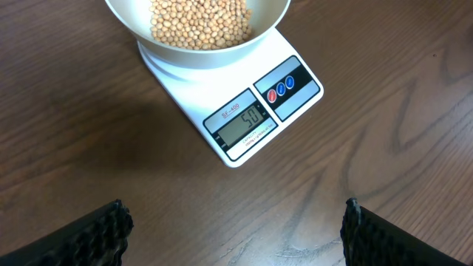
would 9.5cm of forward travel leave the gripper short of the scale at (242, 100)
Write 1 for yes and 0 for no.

1

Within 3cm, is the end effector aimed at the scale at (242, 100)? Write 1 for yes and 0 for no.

1

